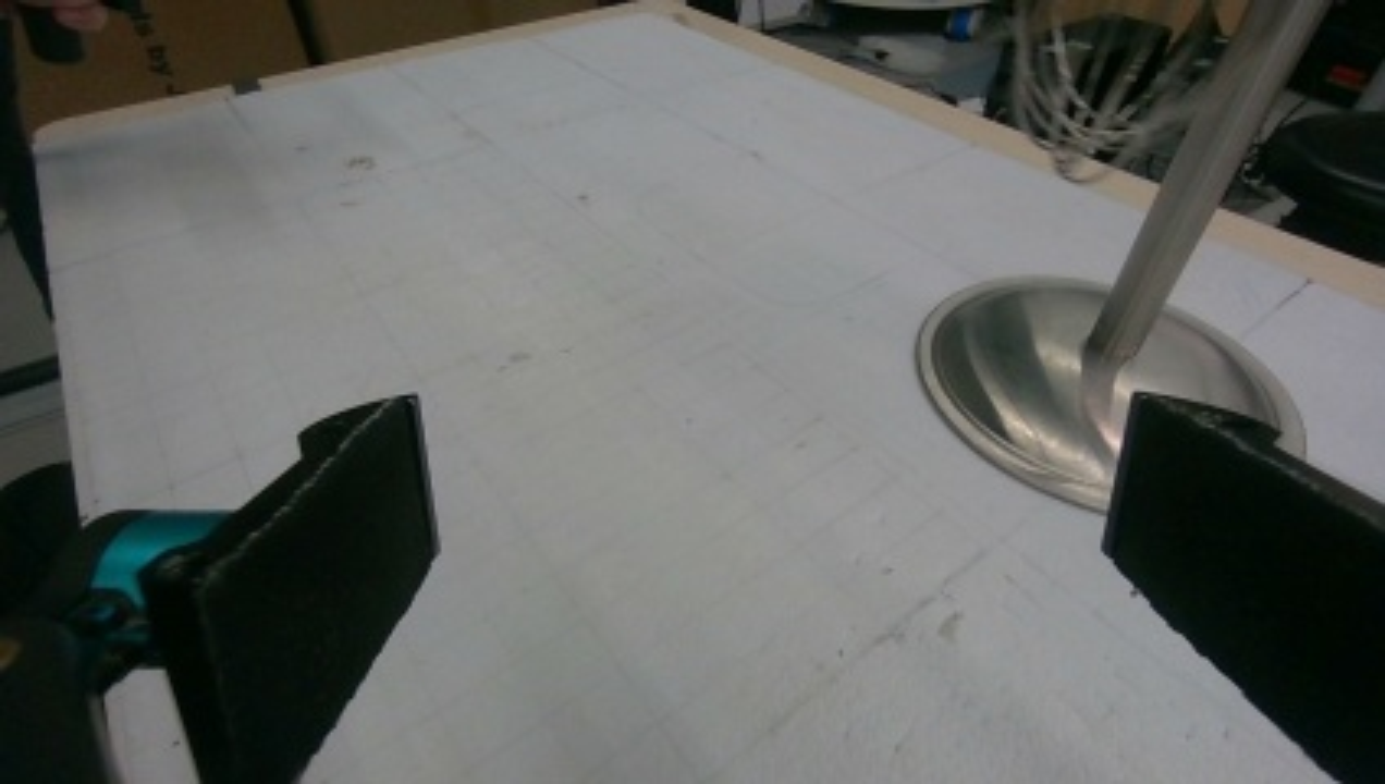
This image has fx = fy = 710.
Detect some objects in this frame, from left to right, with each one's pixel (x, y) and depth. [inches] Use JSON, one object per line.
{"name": "brown cardboard box", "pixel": [174, 47], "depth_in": 62.2}
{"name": "silver metal stand", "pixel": [1040, 377], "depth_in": 11.1}
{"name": "black stool", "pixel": [1331, 164], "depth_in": 34.3}

